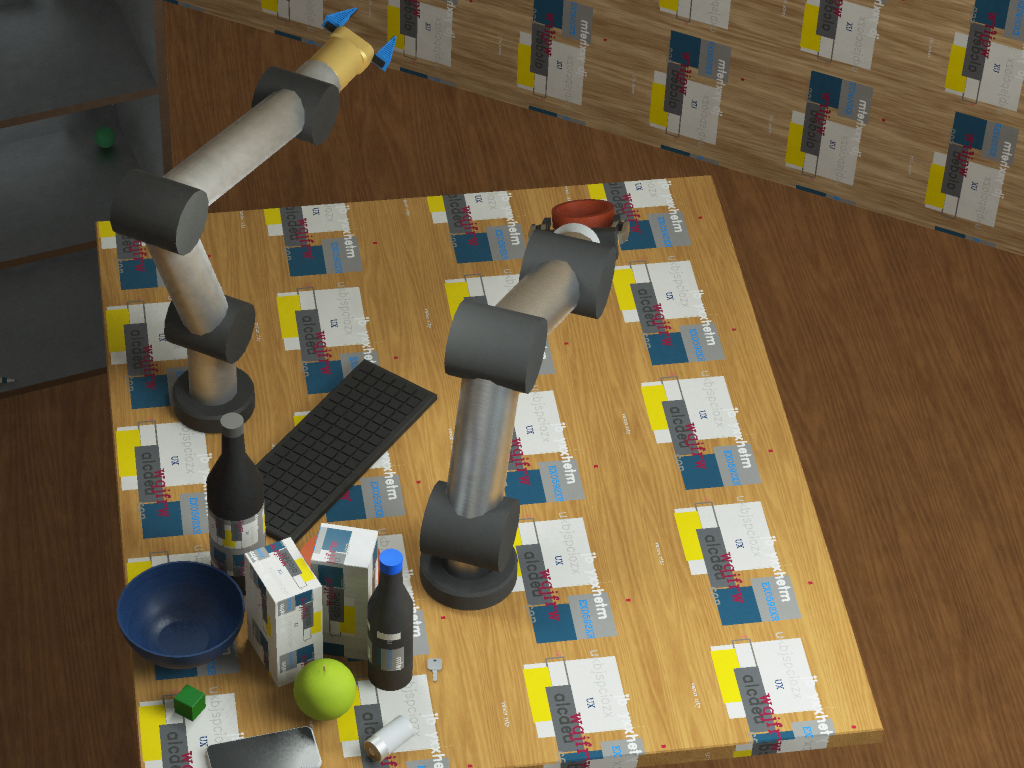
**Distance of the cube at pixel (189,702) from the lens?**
12.6 ft

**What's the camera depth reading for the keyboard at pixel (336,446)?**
13.8 ft

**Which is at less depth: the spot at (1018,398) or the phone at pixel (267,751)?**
the phone at pixel (267,751)

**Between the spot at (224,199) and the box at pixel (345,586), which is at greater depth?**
the spot at (224,199)

